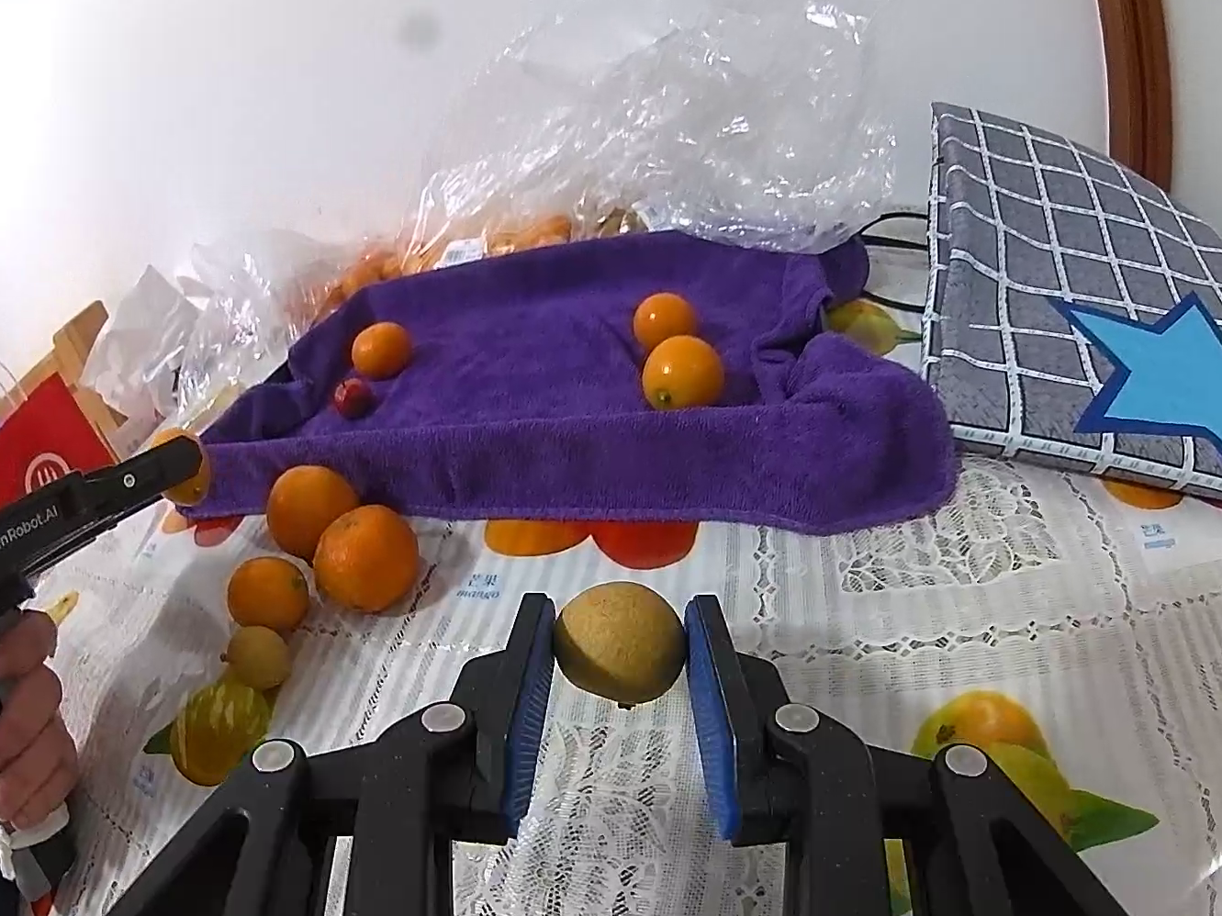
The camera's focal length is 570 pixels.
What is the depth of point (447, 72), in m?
0.44
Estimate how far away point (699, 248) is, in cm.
32.5
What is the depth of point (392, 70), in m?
0.44
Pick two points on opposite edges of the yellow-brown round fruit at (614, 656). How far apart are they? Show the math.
Physical size ≈ 2.4 cm
Opposite edges: (598, 696), (644, 585)
Size in the image = √((644 − 598)² + (696 − 585)²) = 120 px
